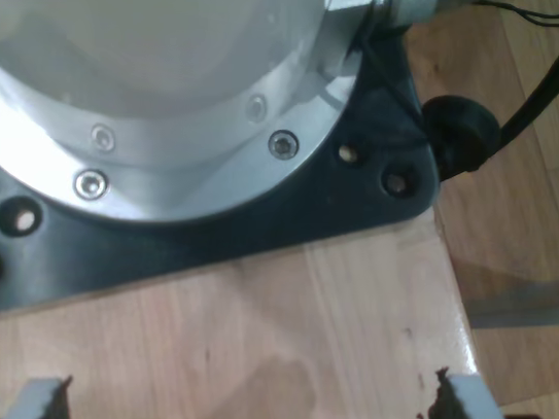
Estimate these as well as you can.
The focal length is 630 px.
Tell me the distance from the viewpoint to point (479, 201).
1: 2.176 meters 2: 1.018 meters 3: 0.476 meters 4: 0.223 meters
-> 2
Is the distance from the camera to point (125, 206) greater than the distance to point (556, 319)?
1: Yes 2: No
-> 2
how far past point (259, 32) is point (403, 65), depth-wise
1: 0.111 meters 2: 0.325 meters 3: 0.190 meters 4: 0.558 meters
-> 1
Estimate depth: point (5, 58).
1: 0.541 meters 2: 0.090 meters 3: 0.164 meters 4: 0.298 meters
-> 2
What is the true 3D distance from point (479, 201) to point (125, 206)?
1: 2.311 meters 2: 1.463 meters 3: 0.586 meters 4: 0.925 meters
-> 4
